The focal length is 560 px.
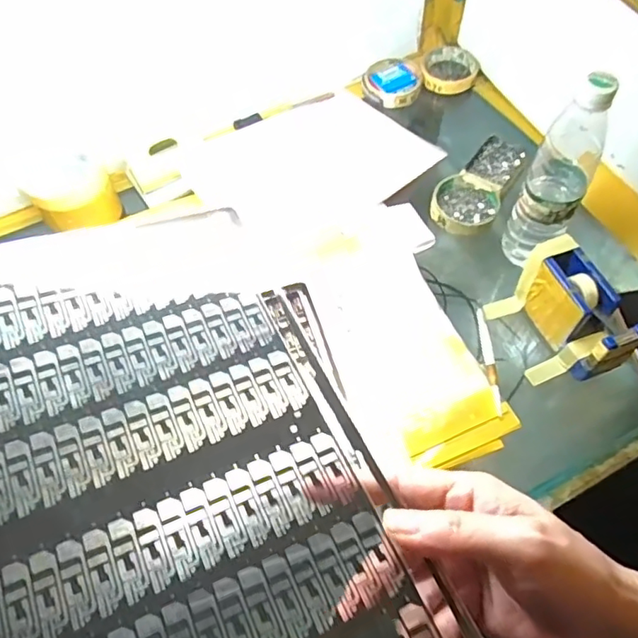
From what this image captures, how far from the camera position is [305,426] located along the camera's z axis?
268mm

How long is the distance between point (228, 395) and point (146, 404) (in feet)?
0.160

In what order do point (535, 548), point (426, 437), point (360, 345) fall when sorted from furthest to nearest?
1. point (360, 345)
2. point (426, 437)
3. point (535, 548)

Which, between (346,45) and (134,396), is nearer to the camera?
(134,396)

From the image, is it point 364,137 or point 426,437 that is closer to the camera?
point 426,437

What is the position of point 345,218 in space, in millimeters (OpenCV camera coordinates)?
(34, -125, 718)

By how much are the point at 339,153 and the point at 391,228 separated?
0.149m

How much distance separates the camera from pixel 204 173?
2.389 feet

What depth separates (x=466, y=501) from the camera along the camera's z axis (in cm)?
25.0

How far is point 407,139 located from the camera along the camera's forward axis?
0.801 metres

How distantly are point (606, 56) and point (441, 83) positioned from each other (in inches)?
9.44

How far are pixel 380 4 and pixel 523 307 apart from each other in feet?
1.734

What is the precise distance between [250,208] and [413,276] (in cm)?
21.9

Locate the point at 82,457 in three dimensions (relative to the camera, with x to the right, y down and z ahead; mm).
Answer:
(-132, 78, 309)

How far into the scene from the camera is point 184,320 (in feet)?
1.203

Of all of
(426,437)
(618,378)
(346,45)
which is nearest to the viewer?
(426,437)

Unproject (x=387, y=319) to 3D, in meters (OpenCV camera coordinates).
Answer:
(0.078, 0.001, 0.632)

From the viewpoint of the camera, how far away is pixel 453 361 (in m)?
0.602

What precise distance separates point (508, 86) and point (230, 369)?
80.2cm

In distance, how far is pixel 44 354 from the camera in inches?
13.33

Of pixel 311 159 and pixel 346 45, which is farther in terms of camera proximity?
pixel 346 45

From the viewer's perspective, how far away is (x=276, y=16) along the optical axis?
889 mm

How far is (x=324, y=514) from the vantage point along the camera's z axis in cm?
24.3
